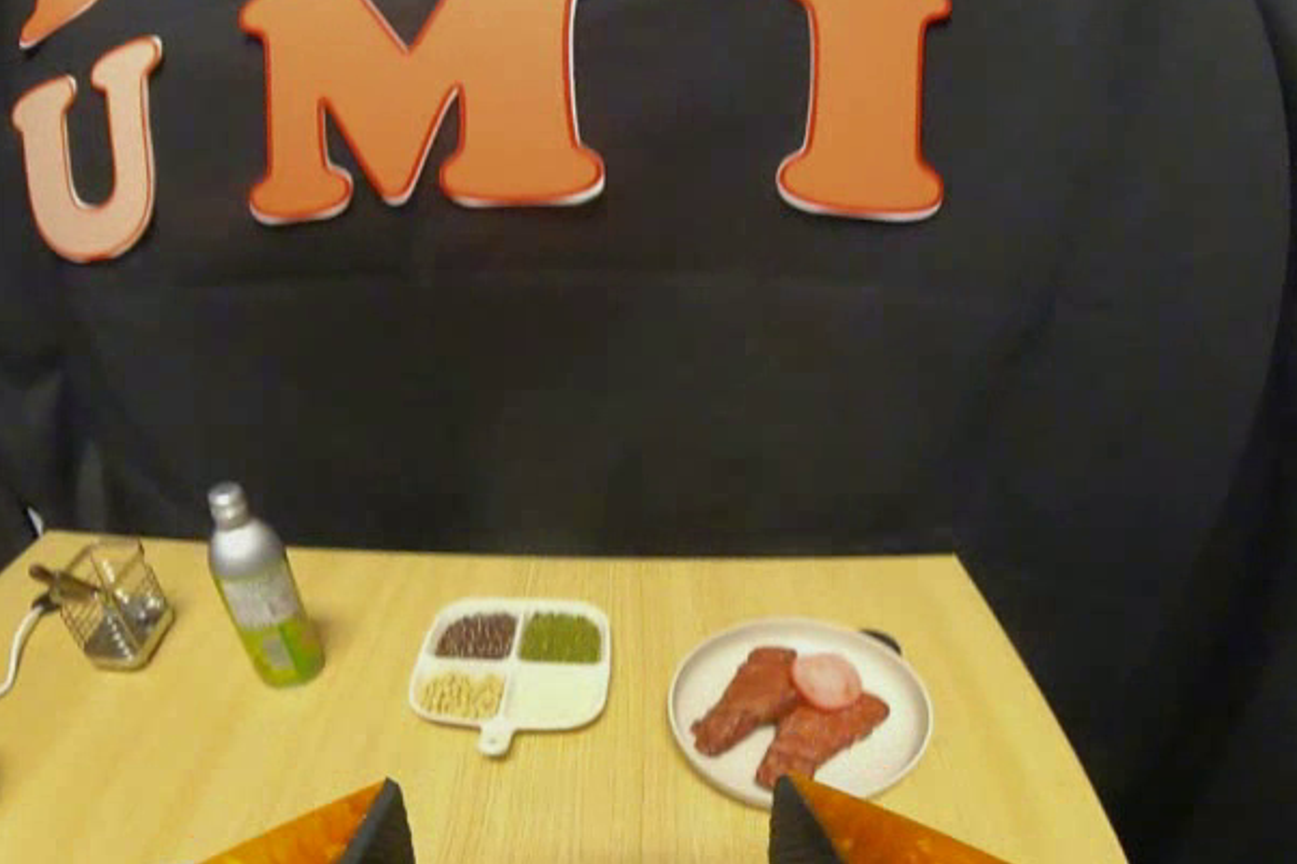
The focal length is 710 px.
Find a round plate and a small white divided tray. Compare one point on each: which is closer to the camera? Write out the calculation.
Round plate: at (875, 763), depth ≈ 43.8 cm
Small white divided tray: at (559, 694), depth ≈ 53.2 cm
Compare the depths: 43.8 < 53.2
Closer: round plate
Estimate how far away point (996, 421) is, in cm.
55.7
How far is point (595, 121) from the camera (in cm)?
44.7
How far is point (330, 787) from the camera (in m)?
0.448
